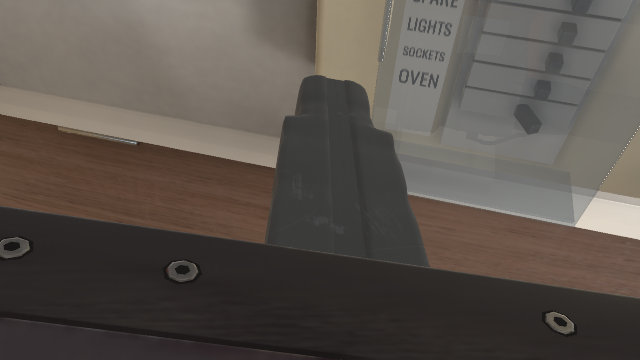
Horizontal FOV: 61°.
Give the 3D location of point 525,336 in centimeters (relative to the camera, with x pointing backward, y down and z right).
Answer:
(-7.0, 2.0, 2.6)

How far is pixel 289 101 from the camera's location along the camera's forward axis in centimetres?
46.6

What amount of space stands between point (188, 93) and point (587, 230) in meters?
0.397

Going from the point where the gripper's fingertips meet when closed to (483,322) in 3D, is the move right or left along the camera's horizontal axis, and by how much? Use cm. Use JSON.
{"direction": "right", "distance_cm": 1.8}

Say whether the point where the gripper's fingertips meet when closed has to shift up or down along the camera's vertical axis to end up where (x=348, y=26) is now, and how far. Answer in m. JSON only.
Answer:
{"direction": "up", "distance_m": 0.065}

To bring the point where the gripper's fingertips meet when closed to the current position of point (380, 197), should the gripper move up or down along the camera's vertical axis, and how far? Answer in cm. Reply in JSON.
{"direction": "down", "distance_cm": 2.7}

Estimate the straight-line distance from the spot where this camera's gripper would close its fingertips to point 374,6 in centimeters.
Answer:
13.7

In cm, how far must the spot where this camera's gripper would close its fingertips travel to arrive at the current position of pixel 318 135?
5.0

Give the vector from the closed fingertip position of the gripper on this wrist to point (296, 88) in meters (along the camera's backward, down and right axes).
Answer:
(-0.269, -0.053, -0.022)

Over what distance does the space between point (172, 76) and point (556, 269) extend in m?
0.436

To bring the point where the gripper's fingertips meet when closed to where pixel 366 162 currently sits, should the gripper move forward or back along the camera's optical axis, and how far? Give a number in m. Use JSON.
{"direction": "back", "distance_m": 0.057}

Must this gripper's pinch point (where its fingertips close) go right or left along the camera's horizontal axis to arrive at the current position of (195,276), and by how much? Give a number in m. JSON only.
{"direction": "left", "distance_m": 0.018}

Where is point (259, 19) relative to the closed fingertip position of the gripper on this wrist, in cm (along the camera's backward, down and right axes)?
(-22.6, -9.8, -4.8)

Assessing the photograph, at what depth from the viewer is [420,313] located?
0.070m

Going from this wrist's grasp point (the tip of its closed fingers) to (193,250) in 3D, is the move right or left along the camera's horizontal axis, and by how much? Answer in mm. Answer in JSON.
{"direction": "left", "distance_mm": 20}

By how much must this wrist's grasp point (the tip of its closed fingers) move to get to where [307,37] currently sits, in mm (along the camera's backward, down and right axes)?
(-228, -85, -12)

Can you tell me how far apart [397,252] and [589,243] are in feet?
1.667

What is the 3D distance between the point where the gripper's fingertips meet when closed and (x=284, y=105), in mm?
291

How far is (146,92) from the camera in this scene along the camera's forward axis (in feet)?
1.633

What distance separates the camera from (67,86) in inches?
20.33
